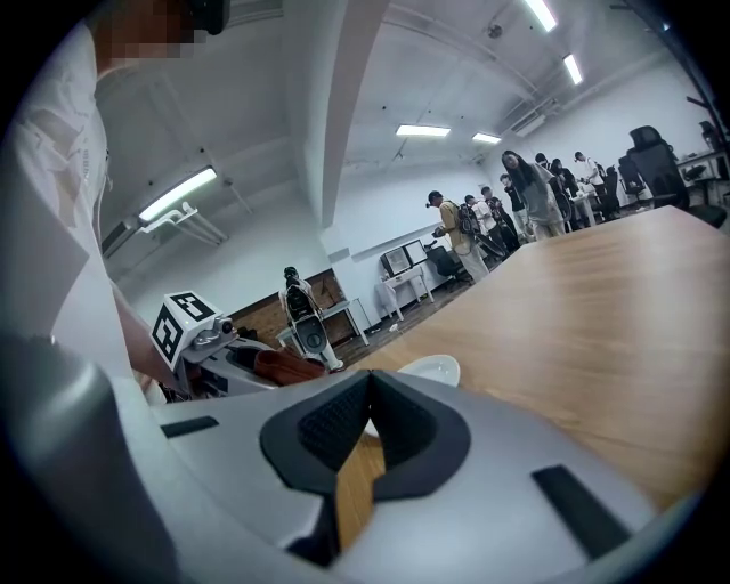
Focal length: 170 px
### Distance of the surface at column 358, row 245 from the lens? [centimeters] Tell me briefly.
The depth of the surface at column 358, row 245 is 281.3cm.

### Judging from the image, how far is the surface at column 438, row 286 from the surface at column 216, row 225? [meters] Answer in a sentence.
As the crow flies, the surface at column 438, row 286 to the surface at column 216, row 225 is 4.127m.

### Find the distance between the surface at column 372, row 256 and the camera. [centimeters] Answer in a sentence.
The surface at column 372, row 256 has a depth from the camera of 287.8cm.

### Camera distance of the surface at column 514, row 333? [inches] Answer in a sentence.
In camera coordinates, the surface at column 514, row 333 has a depth of 9.8in.

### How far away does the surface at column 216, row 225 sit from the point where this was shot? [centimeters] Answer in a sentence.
The distance from the camera to the surface at column 216, row 225 is 221.1cm.

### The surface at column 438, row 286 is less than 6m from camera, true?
yep

